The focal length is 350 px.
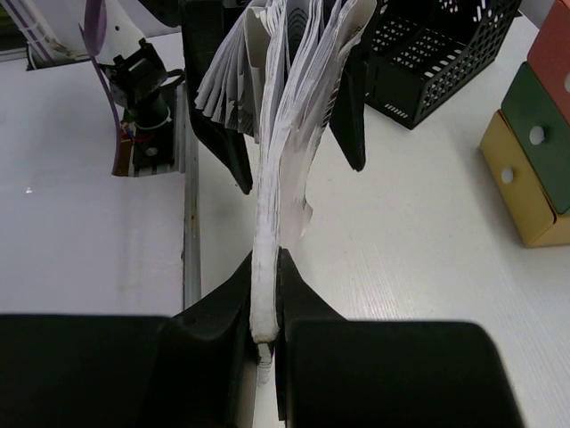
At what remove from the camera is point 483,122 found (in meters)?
0.58

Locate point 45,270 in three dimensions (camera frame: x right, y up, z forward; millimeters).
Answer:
(-340, -73, 490)

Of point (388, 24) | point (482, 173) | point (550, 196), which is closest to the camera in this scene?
point (550, 196)

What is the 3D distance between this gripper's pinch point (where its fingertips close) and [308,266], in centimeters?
32.0

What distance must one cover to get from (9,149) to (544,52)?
84.0 centimetres

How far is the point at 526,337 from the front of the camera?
39.2cm

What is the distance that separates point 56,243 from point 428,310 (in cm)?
52.7

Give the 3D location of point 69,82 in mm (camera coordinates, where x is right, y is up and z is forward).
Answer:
(-460, 290, 733)

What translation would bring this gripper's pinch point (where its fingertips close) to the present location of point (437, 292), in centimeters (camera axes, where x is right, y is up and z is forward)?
(19.6, -7.4, 28.1)

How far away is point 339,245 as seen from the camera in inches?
18.77

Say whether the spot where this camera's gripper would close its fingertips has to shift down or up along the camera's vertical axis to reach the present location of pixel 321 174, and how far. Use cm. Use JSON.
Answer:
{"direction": "up", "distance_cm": 8.7}

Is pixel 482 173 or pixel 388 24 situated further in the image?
pixel 388 24

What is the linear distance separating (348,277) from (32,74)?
81.5cm

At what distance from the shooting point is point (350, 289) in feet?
1.45

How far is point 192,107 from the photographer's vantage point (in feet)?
0.84

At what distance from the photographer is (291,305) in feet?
0.28

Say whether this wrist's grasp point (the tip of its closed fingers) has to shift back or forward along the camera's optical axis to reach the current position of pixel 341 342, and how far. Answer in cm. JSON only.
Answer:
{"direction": "back", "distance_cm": 11.8}

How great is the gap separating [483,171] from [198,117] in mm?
450

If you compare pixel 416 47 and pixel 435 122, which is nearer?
pixel 435 122

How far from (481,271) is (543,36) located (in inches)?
11.00

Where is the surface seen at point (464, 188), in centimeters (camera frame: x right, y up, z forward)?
(26.3, 4.5, 50.9)

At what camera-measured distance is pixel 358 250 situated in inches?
18.55

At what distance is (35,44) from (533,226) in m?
0.96

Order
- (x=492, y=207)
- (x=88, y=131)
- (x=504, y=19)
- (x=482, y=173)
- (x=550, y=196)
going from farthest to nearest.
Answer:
(x=88, y=131), (x=504, y=19), (x=482, y=173), (x=492, y=207), (x=550, y=196)

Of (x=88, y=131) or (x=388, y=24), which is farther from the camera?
(x=388, y=24)

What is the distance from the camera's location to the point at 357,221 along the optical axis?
0.49m

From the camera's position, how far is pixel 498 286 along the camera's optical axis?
0.43 meters
